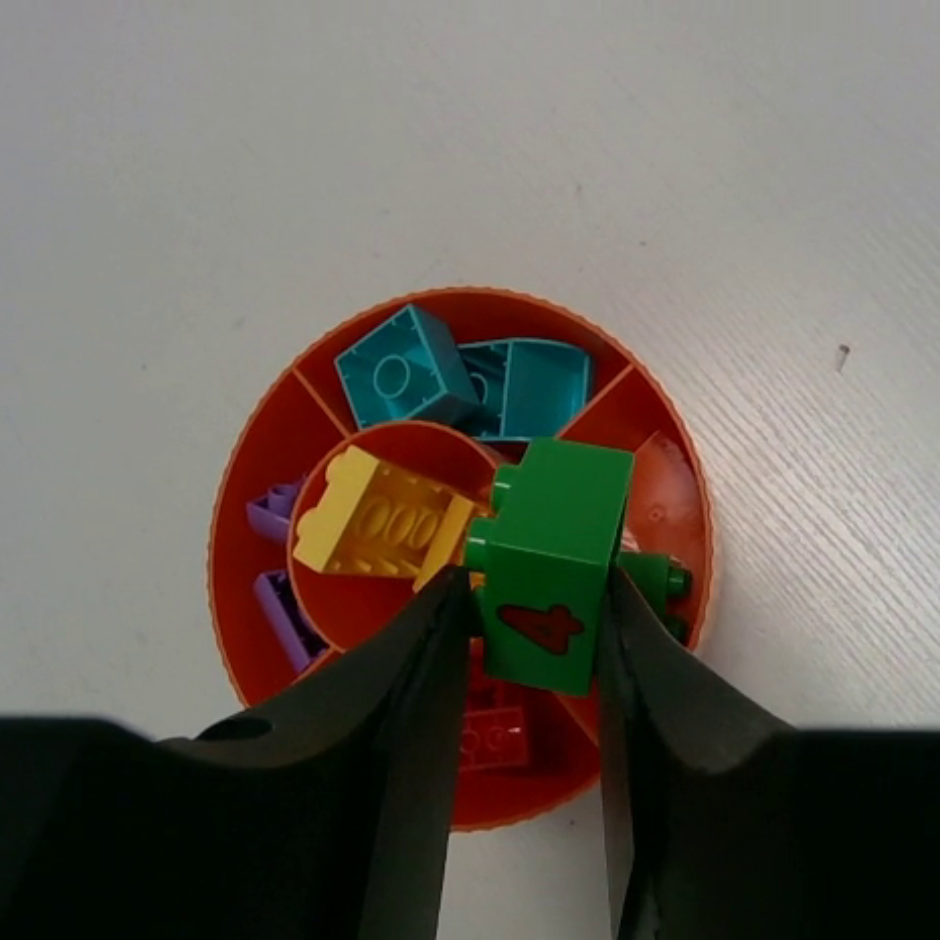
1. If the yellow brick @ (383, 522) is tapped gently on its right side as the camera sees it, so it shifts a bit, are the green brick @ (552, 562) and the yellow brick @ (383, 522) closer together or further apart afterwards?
Further apart
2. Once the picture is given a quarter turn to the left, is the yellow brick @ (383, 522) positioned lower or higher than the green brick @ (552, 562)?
Lower
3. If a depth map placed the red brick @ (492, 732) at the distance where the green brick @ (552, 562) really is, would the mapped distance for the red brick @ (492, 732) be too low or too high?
Too low
